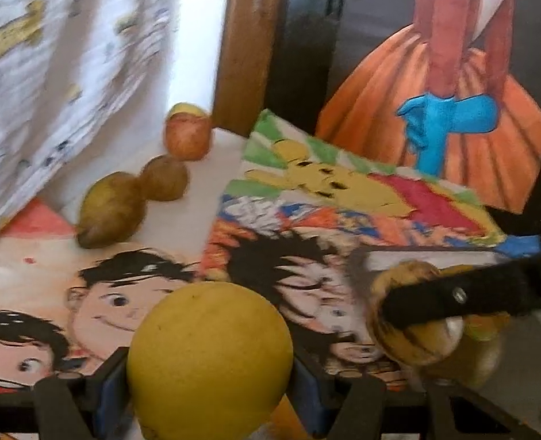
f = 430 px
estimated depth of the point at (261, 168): 0.54 meters
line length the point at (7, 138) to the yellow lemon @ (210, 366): 0.19 meters
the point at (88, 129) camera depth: 0.32 meters
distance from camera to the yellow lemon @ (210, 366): 0.11 meters
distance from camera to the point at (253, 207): 0.43 meters
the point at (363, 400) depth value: 0.09 meters
